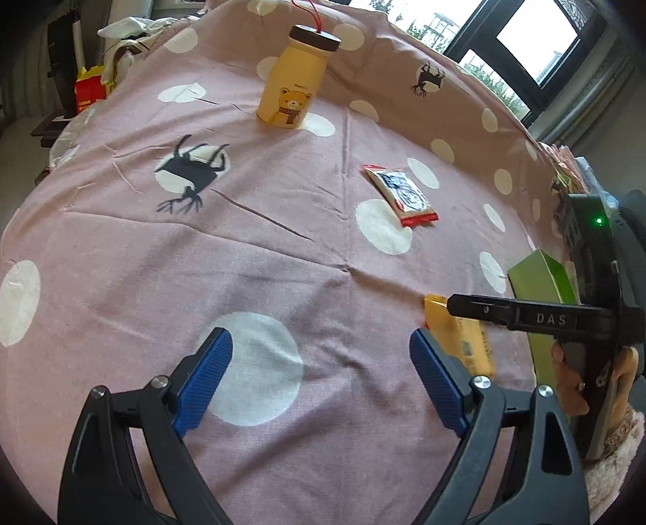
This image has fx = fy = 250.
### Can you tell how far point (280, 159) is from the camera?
Around 0.241 m

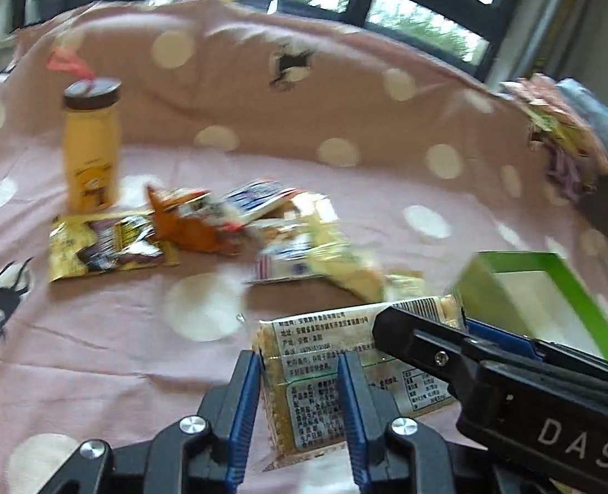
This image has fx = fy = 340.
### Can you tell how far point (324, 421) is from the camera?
Around 0.113 m

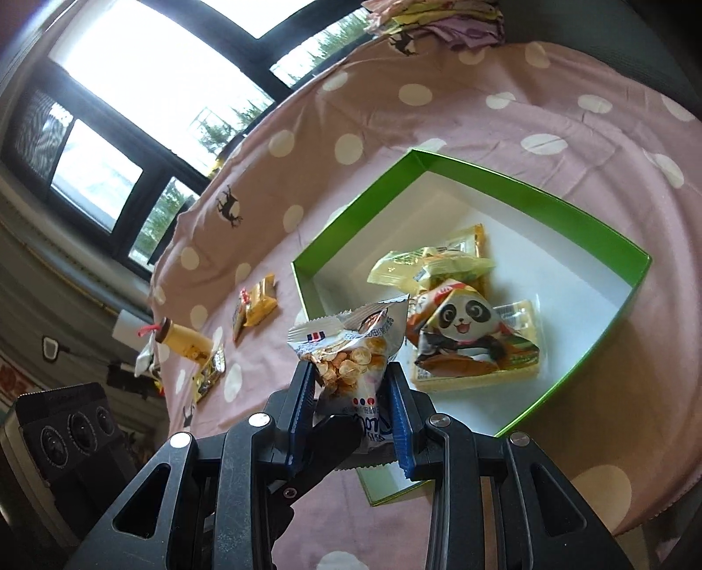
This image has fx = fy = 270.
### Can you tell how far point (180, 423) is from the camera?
Around 0.502 m

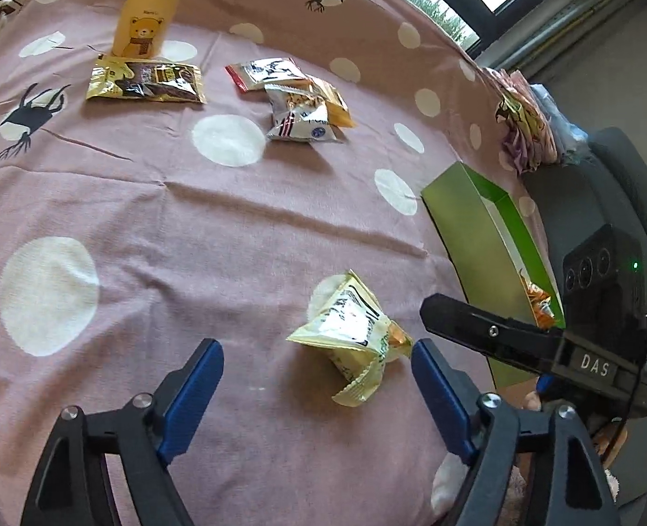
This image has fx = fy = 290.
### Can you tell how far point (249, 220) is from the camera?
Around 0.199 m

